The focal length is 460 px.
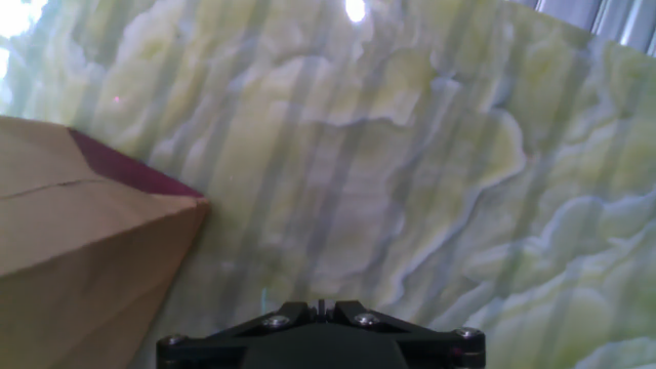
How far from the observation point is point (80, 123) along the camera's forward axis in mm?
284

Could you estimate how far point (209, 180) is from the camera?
0.287 m

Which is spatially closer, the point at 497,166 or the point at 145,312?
the point at 145,312

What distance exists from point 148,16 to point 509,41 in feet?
0.735

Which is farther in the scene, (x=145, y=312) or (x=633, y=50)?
(x=633, y=50)

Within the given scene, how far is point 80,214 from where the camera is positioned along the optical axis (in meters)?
0.159

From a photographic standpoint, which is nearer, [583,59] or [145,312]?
[145,312]

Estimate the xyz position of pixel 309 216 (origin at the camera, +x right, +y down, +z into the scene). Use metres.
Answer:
(-0.014, 0.023, 0.290)

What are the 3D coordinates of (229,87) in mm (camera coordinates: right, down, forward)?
(-63, -57, 287)

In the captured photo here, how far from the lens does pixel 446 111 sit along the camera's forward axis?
29.1 cm

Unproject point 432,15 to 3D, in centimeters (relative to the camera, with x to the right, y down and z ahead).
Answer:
(6.3, -10.2, 28.9)

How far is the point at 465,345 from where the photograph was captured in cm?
11.5

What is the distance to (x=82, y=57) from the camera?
283 mm

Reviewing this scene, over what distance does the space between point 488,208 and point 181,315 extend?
0.666 ft

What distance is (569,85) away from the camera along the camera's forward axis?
0.962 feet

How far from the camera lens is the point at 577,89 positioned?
11.55 inches

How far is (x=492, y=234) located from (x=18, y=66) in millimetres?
310

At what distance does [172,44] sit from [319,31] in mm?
90

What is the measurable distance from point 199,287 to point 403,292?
0.128 meters

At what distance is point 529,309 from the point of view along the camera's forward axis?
296 millimetres

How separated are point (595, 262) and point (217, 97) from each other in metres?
0.260
